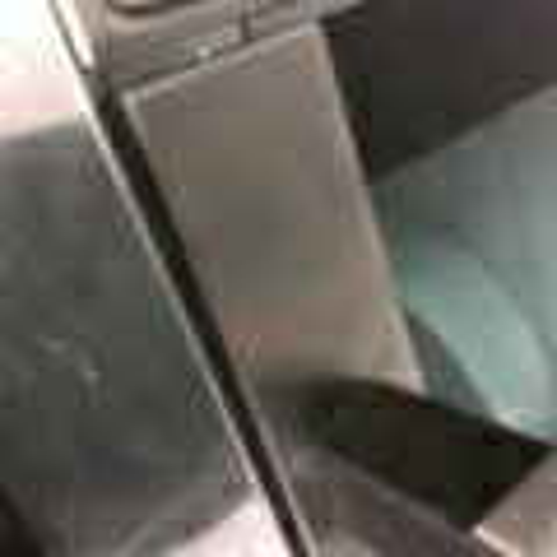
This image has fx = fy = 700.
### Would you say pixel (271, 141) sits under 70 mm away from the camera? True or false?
false

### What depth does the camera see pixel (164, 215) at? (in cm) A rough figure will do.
9 cm

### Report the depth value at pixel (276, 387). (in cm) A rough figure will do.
11 cm

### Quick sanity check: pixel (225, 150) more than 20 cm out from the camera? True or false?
false

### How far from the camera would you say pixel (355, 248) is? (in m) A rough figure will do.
0.11 m

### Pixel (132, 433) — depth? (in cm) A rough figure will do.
13 cm

